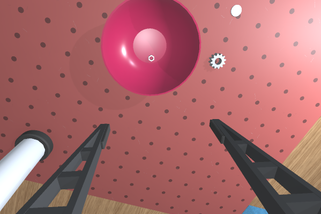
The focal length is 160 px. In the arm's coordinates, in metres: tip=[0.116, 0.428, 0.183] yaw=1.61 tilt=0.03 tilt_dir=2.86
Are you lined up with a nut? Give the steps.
Nut: at (153, 59)
Going straight down, the gripper lands at: (147, 61)
Error right in the picture ≈ 0.012 m
Error up in the picture ≈ 0.007 m
Picture right, in the arm's axes = (cos(yaw), sin(yaw)) = (cos(1.61), sin(1.61)) = (-0.039, 0.999)
Picture up, in the arm's axes = (-sin(yaw), cos(yaw)) = (-0.999, -0.039)
Move = error right × picture right + error up × picture up = 0.012 × (-0.039, 0.999) + 0.007 × (-0.999, -0.039) = (-0.007, 0.012) m
Target = tip + move = (0.116, 0.428) + (-0.007, 0.012) = (0.109, 0.440) m
Length of the move = √((-0.007)² + 0.012²) = 0.014 m
Lined up (within 0.02 m)? 0.014 < 0.02, so yes
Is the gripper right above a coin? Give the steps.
Coin: at (236, 10)
Going straight down, the gripper lands at: (147, 61)
Error right in the picture ≈ 0.199 m
Error up in the picture ≈ 0.106 m
Picture right, in the arm's axes = (cos(yaw), sin(yaw)) = (cos(1.61), sin(1.61)) = (-0.039, 0.999)
Picture up, in the arm's axes = (-sin(yaw), cos(yaw)) = (-0.999, -0.039)
Move = error right × picture right + error up × picture up = 0.199 × (-0.039, 0.999) + 0.106 × (-0.999, -0.039) = (-0.114, 0.195) m
Target = tip + move = (0.116, 0.428) + (-0.114, 0.195) = (0.002, 0.623) m
Length of the move = √((-0.114)² + 0.195²) = 0.226 m
Lined up (within 0.02 m)? 0.226 ≥ 0.02, so no
